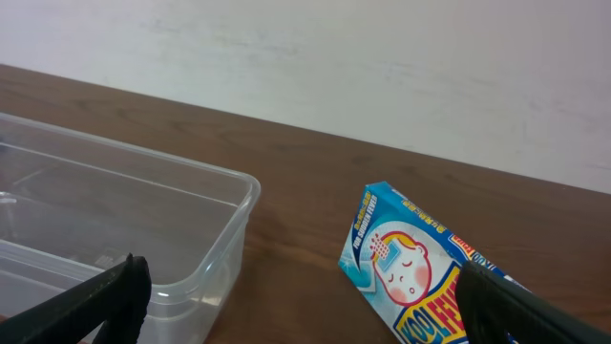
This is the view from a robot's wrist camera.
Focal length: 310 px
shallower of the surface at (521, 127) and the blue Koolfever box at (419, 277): blue Koolfever box at (419, 277)
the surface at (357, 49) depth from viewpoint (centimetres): 53.0
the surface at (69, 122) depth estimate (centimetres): 50.6
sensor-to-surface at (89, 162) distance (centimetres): 29.9
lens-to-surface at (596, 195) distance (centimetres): 55.9
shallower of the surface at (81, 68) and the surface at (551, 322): surface at (551, 322)
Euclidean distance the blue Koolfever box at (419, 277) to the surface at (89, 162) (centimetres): 31.8
